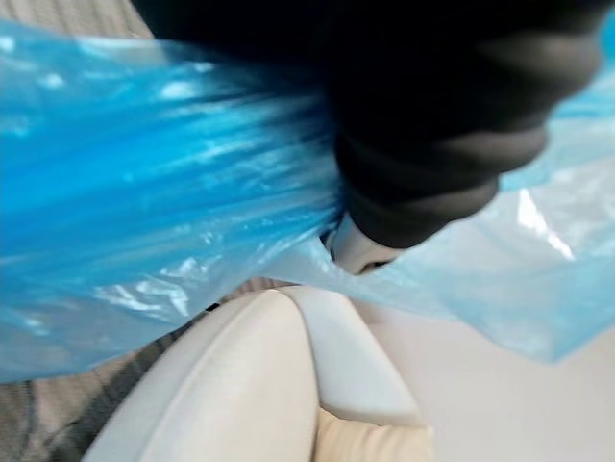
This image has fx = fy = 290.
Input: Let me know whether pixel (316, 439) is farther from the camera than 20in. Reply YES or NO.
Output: YES
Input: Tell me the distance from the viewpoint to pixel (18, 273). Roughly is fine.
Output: approximately 4in
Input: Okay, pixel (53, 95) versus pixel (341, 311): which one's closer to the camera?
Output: pixel (53, 95)
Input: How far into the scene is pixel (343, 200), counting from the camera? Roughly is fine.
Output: approximately 4in
